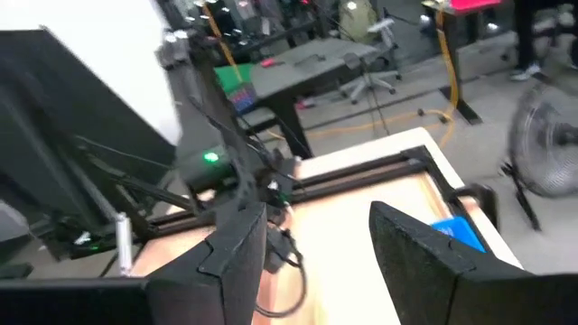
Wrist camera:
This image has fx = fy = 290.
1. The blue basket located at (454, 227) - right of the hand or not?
Yes
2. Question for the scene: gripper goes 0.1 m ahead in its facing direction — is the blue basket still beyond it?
Yes
